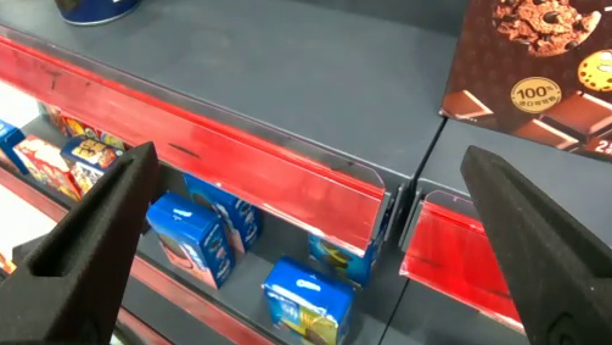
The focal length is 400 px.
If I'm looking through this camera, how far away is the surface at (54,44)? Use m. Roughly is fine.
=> approximately 0.30 meters
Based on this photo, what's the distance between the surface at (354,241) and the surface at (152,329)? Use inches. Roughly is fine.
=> approximately 29 inches
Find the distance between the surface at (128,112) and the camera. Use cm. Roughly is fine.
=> approximately 27 centimeters
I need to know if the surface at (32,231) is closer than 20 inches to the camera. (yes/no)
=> no
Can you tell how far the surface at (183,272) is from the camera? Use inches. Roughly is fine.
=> approximately 24 inches
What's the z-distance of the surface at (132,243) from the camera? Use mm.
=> approximately 98 millimeters
